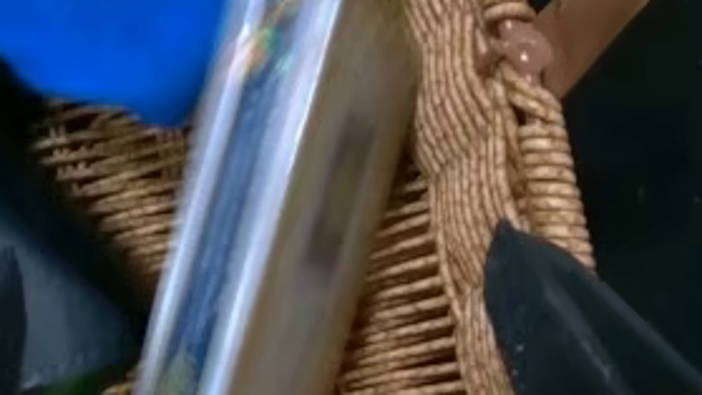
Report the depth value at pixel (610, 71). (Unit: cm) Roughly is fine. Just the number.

25

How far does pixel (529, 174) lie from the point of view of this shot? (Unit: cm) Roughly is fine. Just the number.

17

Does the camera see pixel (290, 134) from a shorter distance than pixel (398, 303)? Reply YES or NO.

YES.

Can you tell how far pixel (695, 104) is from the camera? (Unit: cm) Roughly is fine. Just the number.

26

